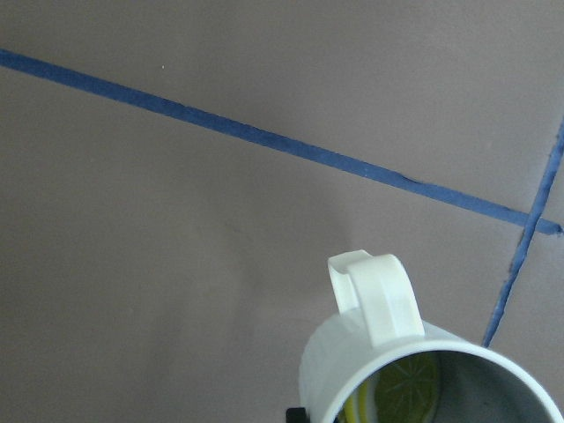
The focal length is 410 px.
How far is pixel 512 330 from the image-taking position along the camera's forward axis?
31.4 cm

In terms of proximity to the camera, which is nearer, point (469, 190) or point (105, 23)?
point (105, 23)

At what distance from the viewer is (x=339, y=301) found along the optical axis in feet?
0.659

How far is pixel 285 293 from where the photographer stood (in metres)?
0.288

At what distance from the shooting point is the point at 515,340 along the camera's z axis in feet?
1.035

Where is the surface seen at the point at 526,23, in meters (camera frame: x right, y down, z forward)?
(0.169, -0.132, 0.282)

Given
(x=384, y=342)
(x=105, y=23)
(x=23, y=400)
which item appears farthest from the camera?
(x=23, y=400)

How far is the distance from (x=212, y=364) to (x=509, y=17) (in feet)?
1.038

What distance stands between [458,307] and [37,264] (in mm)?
295

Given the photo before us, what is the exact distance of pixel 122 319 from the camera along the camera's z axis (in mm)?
276

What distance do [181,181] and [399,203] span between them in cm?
15.1

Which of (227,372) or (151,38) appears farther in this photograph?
(227,372)

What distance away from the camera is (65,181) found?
0.259 meters

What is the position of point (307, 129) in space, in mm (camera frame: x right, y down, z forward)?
(17, -56, 274)

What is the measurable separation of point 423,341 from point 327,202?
15.2 cm

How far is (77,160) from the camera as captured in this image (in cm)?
25.8

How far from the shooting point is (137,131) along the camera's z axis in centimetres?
26.0

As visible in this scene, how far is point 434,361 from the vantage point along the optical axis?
18.8 cm

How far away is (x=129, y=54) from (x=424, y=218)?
0.224 m

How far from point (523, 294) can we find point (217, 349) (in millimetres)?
232

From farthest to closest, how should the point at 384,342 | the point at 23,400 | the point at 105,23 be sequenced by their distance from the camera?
the point at 23,400 > the point at 105,23 > the point at 384,342

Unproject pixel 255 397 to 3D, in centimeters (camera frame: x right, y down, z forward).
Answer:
(-2.0, 13.2, 29.6)

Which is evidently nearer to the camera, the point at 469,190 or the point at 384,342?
the point at 384,342
